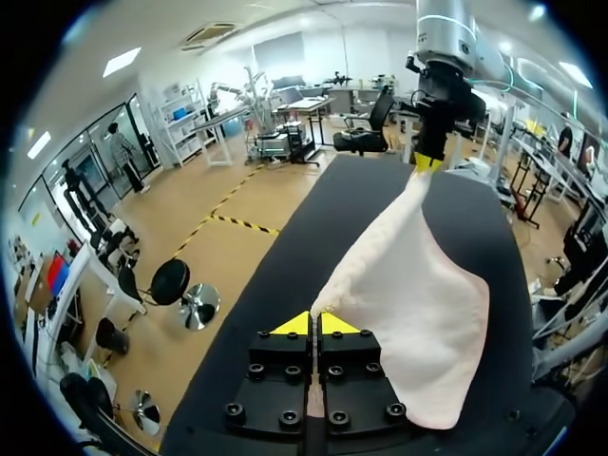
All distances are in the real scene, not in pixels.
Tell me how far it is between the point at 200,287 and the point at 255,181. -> 1427 millimeters.
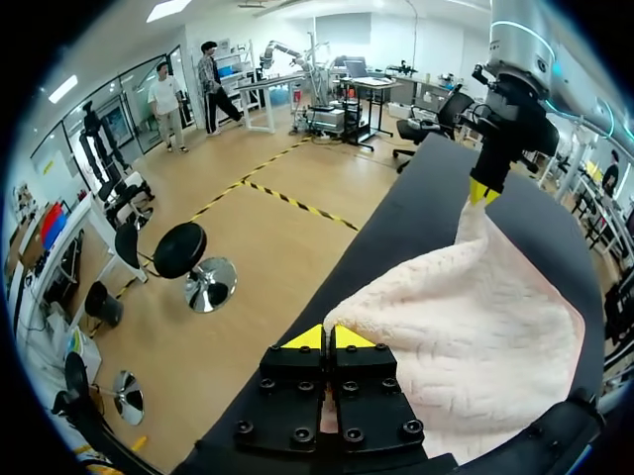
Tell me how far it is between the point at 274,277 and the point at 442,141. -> 1046 millimeters.
